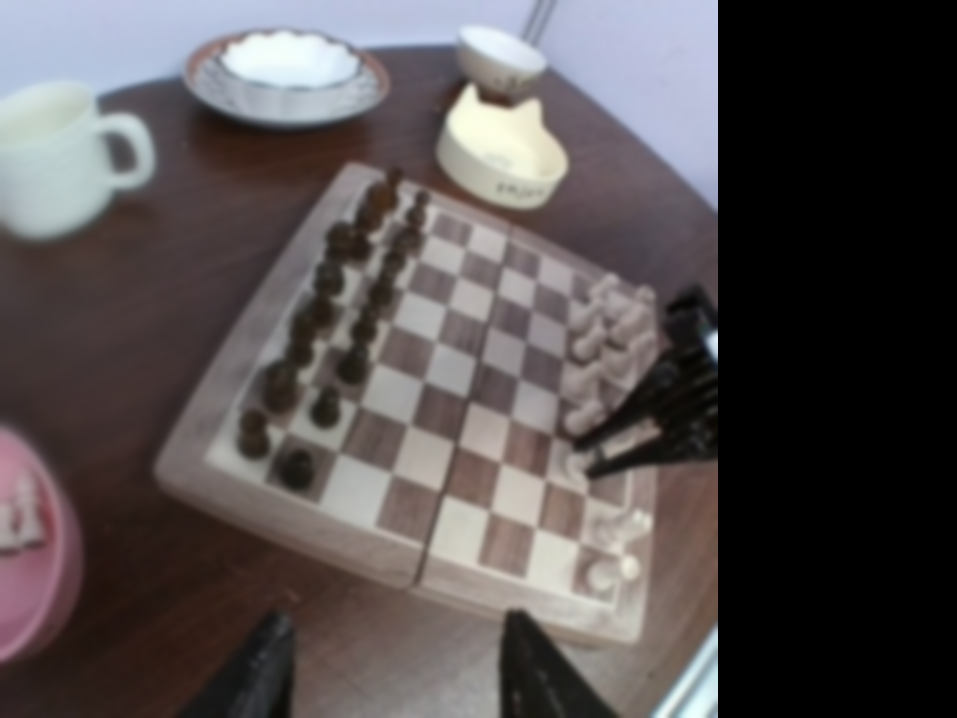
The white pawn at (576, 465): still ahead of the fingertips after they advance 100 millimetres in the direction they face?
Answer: yes
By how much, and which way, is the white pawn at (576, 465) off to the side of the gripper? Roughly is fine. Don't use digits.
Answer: one hundred seven millimetres right
